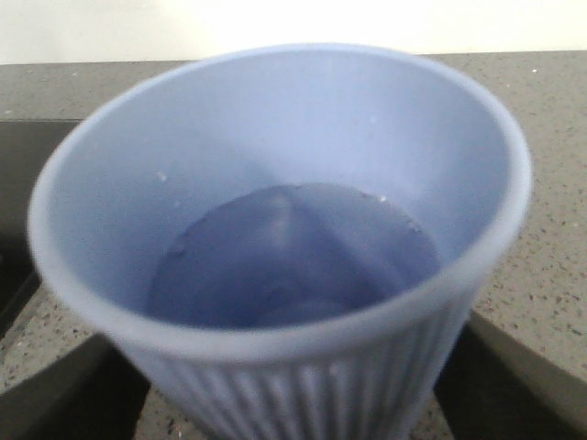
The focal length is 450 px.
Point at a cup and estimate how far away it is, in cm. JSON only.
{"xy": [285, 238], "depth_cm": 13.1}
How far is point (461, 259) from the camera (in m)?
0.069
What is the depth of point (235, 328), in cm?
13.0
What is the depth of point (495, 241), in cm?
7.2
